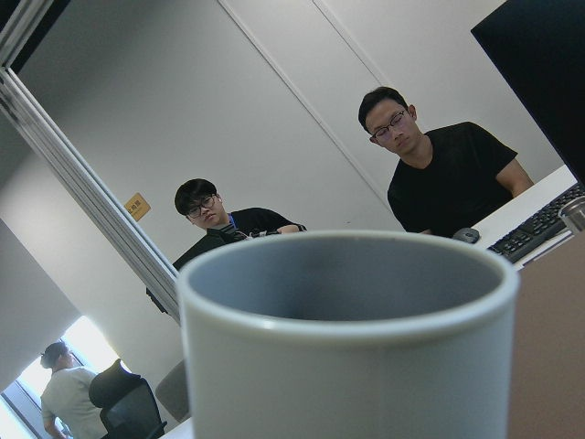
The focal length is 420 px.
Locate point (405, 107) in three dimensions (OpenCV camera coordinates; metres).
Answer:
(0.418, -0.414, 1.581)

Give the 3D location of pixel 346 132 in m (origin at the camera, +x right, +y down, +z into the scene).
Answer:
(0.323, -0.521, 2.566)

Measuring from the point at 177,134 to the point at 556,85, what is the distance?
2.522 meters

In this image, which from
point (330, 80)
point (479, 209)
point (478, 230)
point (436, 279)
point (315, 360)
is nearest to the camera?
point (315, 360)

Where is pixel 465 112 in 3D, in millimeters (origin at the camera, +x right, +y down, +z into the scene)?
(971, -598, 2385)

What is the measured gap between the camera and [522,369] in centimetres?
48.8

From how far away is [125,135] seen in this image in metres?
2.928

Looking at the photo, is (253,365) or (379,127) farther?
(379,127)

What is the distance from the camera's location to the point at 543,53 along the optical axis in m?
0.628

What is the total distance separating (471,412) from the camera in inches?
3.50

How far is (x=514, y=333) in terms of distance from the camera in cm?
55.7

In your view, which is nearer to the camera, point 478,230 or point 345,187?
point 478,230

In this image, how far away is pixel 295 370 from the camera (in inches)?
3.16

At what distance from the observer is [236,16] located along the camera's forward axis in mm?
2572

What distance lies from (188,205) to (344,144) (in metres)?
1.092

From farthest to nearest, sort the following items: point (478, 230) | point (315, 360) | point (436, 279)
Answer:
point (478, 230)
point (436, 279)
point (315, 360)

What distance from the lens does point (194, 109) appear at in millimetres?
2769

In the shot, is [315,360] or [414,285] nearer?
[315,360]

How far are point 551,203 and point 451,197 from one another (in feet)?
1.738

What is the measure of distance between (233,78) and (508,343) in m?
2.752

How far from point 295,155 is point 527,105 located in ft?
6.844

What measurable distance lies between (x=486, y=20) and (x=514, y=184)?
975 mm

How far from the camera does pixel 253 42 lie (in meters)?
2.580
